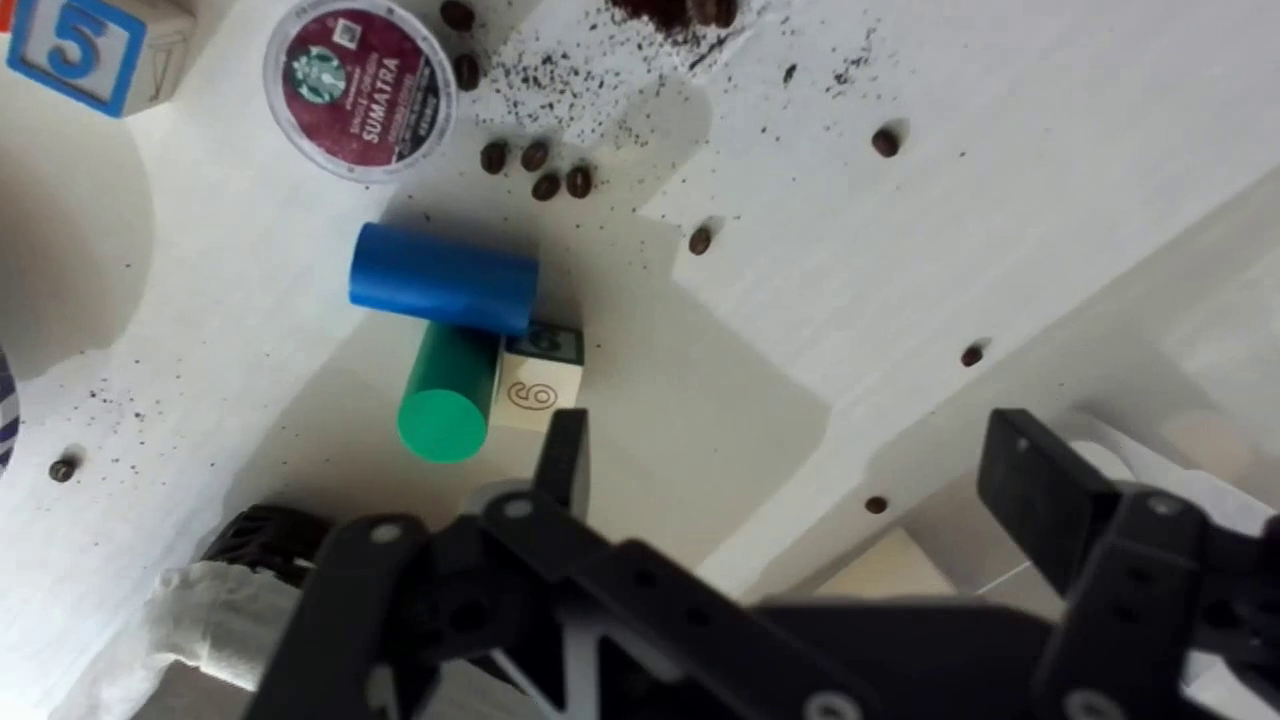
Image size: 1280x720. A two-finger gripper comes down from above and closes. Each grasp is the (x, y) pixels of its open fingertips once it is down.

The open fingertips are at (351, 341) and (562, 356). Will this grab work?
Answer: Yes

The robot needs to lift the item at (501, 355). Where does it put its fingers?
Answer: [[441, 465], [546, 261]]

